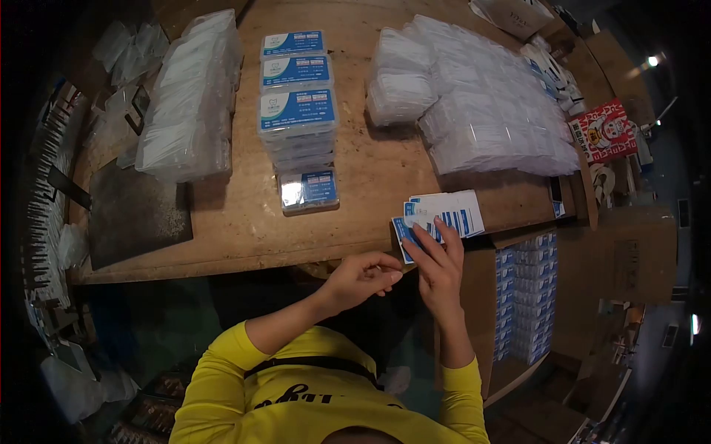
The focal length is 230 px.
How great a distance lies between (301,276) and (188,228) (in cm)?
30.5

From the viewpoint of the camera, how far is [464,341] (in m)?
0.285

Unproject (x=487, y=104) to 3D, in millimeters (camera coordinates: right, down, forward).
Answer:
(190, -197, 266)

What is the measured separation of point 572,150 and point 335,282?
0.610 m

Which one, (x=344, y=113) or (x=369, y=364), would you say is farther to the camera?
(x=369, y=364)

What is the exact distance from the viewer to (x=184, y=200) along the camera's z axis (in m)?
0.258

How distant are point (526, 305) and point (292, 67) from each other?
0.978 m

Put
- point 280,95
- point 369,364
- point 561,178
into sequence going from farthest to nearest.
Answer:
point 561,178 > point 369,364 > point 280,95

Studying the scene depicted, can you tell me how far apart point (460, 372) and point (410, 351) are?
2.784ft

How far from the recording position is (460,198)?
37.1 cm

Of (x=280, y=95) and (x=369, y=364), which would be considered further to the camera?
(x=369, y=364)

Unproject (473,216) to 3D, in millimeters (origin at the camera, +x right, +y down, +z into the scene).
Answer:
(202, -32, 380)

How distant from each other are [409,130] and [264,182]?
255 millimetres

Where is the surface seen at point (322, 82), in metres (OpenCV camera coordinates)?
(-0.042, -0.158, 0.197)

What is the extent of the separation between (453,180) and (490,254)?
0.290 m

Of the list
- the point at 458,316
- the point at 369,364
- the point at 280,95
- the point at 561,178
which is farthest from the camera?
the point at 561,178

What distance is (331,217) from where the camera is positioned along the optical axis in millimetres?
320

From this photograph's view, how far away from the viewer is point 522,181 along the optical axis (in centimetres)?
44.8

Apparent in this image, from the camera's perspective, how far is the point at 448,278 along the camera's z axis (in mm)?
265

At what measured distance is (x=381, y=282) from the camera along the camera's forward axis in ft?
0.868

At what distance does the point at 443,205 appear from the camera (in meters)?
0.360

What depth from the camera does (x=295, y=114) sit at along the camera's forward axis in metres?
0.185

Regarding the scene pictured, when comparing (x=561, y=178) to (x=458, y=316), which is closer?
(x=458, y=316)
